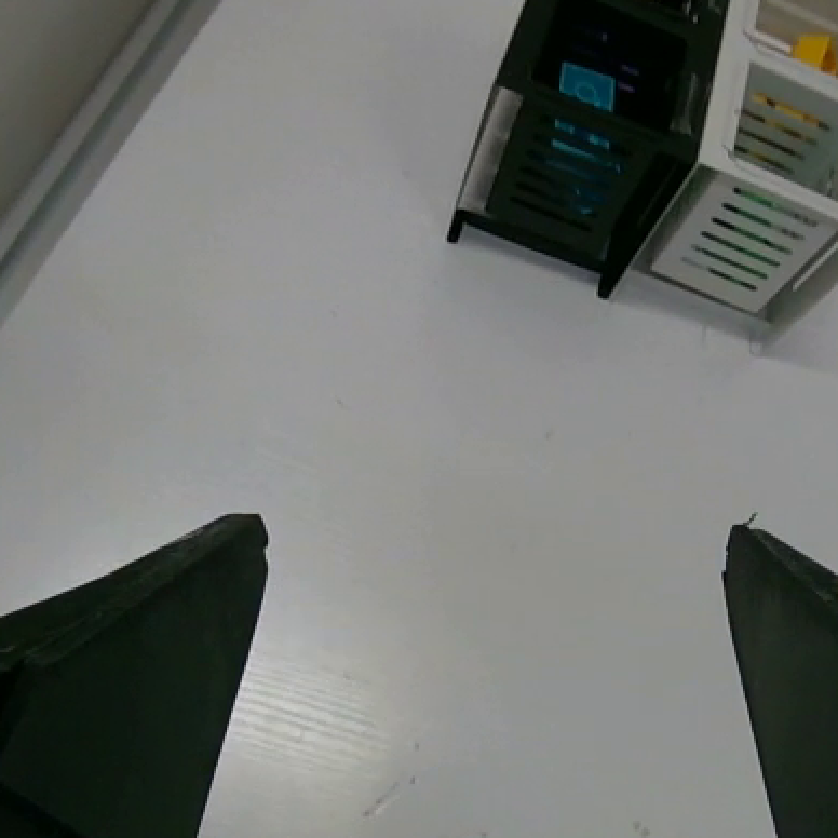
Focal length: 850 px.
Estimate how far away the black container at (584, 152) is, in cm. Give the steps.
Physical size ≈ 10.4 cm
Edge pixels: (506, 58), (700, 129)
Size in pixels = √((700 − 506)² + (129 − 58)²) = 207 px
Depth = focal length × physical size / size in pixels = 850 × 10.4 / 207 = 42.7 cm
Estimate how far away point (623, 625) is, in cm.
45.3
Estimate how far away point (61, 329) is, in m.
0.44
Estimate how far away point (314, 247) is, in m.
0.49
